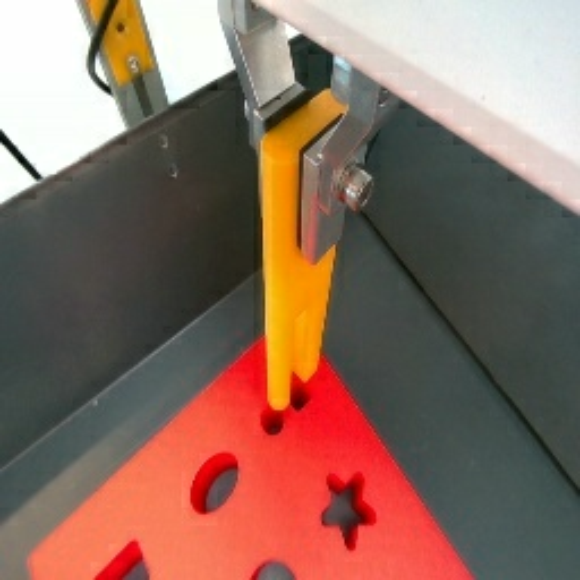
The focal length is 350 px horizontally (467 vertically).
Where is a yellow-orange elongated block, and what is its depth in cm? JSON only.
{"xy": [297, 291], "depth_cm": 17.1}
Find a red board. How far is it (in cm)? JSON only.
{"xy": [152, 510], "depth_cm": 24.4}
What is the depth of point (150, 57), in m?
0.282
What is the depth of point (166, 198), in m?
0.288
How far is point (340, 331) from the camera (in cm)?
34.8
